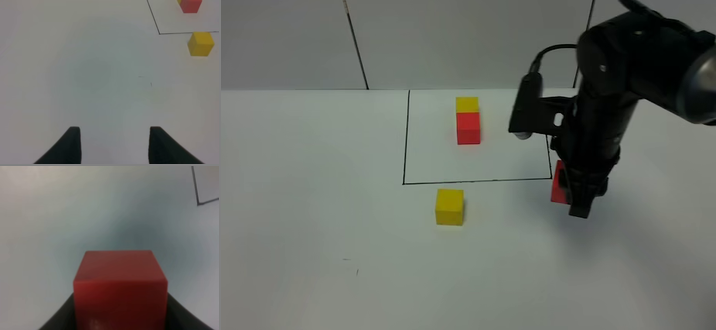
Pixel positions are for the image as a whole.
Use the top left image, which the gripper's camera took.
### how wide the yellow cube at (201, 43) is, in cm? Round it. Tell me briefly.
The true width of the yellow cube at (201, 43) is 5 cm.

